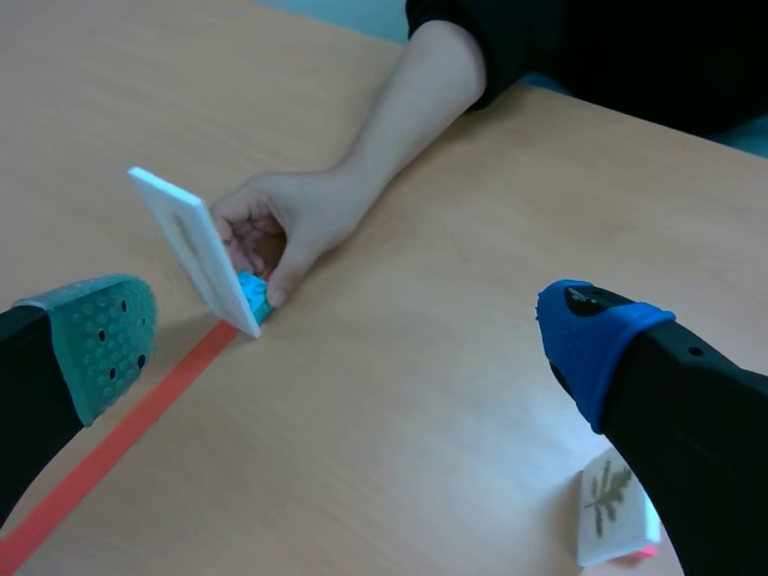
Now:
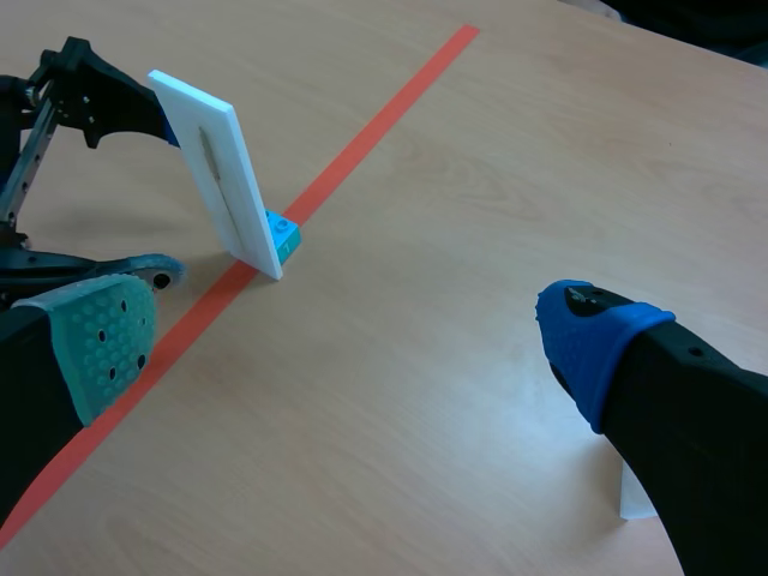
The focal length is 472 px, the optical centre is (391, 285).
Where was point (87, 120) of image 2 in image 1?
moved
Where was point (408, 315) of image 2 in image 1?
[378, 373]
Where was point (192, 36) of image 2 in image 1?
[185, 117]
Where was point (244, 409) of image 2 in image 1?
[221, 467]
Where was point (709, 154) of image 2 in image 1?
[653, 219]
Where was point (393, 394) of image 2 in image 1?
[363, 449]
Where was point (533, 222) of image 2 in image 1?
[494, 284]
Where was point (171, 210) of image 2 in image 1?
[158, 277]
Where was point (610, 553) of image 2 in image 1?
out of view
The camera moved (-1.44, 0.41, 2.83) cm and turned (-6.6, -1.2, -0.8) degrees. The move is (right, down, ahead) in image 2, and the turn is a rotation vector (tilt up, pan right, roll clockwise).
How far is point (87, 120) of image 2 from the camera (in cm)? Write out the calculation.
Same point in image 1: it moved, so can't triangulate
Depth ~ 28.5 cm
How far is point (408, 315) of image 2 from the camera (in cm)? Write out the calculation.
Same point in image 1: (378, 373)
Lens distortion: small
With the camera's turn undone = (378, 373) rotated by (6.6, 1.2, 0.8) degrees = (387, 318)
Disparity in x = 387 - 408 = -21 px
Pixels from centre = 387 - 391 = -4 px
Depth = (focal length * move right - pixels from centre * move ahead) / disparity = (472 * (-1.44) - (-4) * 2.83) / (-21) = (-679.68 - (-11.32)) / (-21) = -668.36 / (-21) = 31.8 cm
